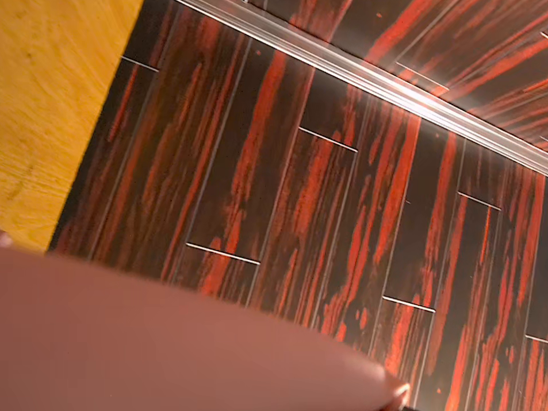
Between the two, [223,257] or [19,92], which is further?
[223,257]

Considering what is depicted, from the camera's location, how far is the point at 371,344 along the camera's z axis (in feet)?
2.174

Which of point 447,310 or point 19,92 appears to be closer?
point 19,92

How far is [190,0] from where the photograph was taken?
67.5cm

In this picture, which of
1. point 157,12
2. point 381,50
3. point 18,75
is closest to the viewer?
point 18,75

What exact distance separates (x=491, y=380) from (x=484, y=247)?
0.250m

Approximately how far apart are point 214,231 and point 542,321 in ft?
2.232

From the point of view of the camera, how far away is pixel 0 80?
0.385m

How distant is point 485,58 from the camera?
52.8 cm

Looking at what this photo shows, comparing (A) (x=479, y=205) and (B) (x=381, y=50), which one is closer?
(B) (x=381, y=50)

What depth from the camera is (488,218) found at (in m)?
0.719

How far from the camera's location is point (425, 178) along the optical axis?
709mm

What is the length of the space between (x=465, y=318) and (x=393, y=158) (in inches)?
12.83

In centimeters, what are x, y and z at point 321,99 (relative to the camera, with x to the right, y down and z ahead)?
(9.0, -17.6, 69.8)

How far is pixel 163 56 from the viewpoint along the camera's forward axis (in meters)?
0.673

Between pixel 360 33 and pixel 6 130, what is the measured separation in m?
0.452

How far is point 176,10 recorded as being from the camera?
681mm

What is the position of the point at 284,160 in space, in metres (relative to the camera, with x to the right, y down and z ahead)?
(0.026, -0.071, 0.678)

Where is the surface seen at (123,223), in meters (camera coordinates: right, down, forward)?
(-0.204, 0.026, 0.641)

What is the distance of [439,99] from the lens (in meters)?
0.690

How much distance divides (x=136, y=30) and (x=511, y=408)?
920 millimetres

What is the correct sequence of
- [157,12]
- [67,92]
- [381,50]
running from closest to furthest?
[67,92]
[381,50]
[157,12]

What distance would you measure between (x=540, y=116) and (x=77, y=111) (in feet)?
2.275
